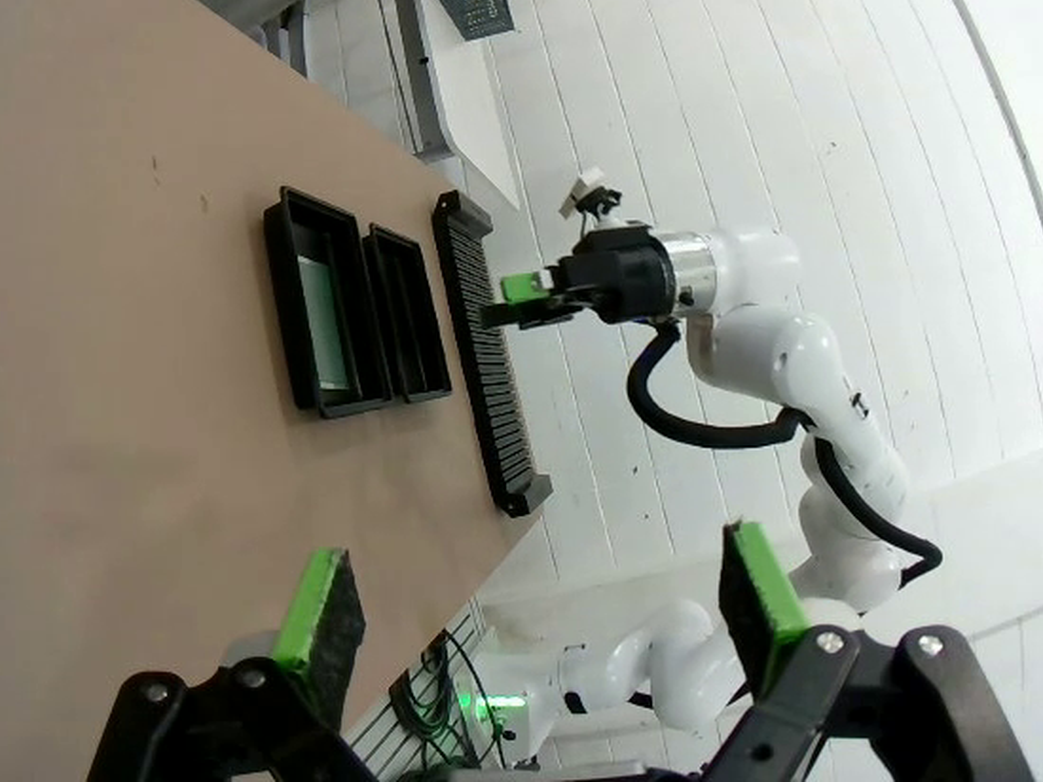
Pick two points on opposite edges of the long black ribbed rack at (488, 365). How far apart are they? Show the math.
Actual size ≈ 47.4 cm
Opposite edges: (452, 190), (525, 514)
Size in pixels = √((525 − 452)² + (514 − 190)²) = 332 px
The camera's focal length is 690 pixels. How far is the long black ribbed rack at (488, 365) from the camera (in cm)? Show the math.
Distance from the camera = focal length × actual size ÷ size in pixels = 690 × 47.4 ÷ 332 = 98.5 cm
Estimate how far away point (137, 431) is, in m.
0.330
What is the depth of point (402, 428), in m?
0.700
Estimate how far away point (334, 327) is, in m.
0.601
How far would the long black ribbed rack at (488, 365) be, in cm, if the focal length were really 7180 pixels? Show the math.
Distance from the camera = focal length × actual size ÷ size in pixels = 7180 × 47.4 ÷ 332 = 1025.1 cm
